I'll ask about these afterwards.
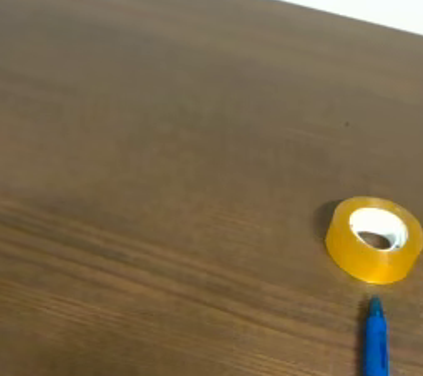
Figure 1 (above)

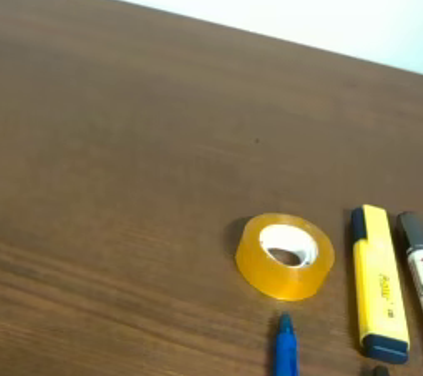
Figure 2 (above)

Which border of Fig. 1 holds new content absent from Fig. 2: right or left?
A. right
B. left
B

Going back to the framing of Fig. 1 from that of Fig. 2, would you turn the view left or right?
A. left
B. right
A

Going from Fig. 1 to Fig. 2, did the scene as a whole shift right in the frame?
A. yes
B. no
B

